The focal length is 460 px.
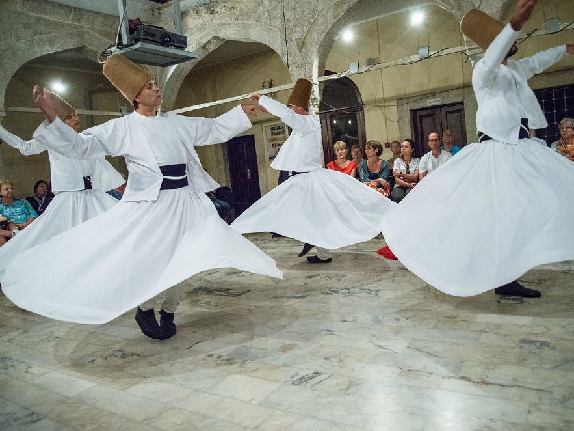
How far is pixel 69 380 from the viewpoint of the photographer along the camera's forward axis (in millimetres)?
2392

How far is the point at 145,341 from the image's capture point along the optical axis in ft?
9.44

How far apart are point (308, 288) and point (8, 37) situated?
6945 millimetres

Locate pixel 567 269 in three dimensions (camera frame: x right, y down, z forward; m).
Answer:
(2.21, 0.42, 3.55)

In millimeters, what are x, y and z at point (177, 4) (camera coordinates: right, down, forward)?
(-1720, -3298, 7229)

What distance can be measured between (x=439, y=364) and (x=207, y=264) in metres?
1.23

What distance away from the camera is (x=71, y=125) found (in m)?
3.96

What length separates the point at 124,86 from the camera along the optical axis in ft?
9.56

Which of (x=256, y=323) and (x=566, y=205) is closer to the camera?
(x=566, y=205)

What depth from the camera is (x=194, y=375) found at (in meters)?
2.28

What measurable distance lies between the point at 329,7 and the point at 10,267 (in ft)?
19.8

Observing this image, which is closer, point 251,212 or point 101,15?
point 251,212

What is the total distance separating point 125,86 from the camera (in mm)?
2911

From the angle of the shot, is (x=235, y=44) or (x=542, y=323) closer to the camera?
(x=542, y=323)

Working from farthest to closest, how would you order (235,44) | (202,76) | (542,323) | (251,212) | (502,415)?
(202,76)
(235,44)
(251,212)
(542,323)
(502,415)

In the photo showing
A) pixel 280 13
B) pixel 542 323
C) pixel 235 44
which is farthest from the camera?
pixel 235 44

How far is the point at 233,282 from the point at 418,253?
2.03 m

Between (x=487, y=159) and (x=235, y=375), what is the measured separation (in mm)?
1969

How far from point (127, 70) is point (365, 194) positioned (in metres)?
2.62

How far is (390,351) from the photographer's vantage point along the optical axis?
7.53ft

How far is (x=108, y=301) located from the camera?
8.13 ft

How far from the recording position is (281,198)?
478 cm

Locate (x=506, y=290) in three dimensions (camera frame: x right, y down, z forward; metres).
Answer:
(1.44, 0.49, 2.97)
